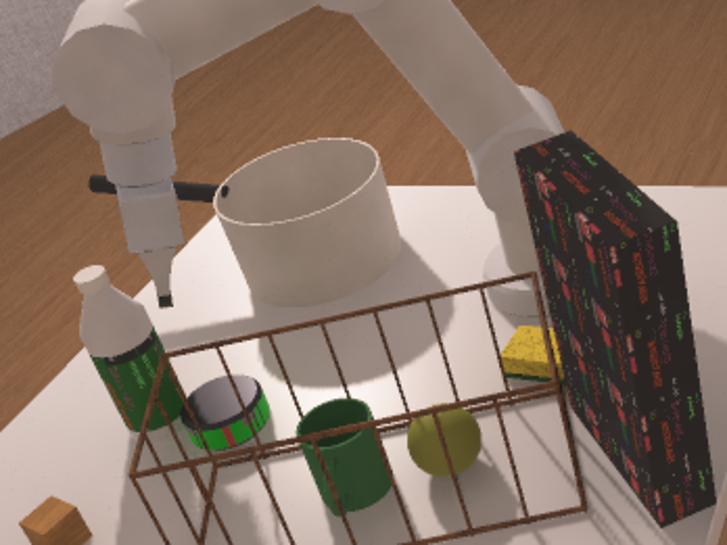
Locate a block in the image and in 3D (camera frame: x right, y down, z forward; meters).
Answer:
[55, 529], at (-0.278, 0.234, 1.089)

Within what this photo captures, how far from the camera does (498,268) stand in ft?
4.114

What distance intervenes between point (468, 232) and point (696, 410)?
57.0cm

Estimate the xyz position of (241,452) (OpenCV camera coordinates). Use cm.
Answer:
(-9.6, 14.2, 92.9)

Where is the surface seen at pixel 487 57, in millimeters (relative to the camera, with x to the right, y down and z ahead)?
(119, -206, 1118)

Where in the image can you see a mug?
(345, 460)

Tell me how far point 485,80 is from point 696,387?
1.290ft

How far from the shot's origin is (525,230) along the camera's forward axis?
1191 mm

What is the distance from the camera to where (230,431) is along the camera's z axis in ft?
3.808

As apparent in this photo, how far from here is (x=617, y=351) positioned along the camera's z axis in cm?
85.7

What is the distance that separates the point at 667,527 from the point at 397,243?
22.80 inches

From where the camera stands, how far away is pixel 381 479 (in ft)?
3.425

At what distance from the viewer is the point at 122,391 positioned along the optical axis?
118.7 centimetres

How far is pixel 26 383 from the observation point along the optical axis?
2.860 meters

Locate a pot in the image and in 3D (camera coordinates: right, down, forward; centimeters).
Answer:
(308, 245), at (-6.1, -3.0, 131.6)

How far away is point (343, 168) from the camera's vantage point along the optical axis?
147.0cm

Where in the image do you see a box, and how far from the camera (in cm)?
[621,322], 81.9 cm

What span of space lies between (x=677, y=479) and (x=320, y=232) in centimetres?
54.8
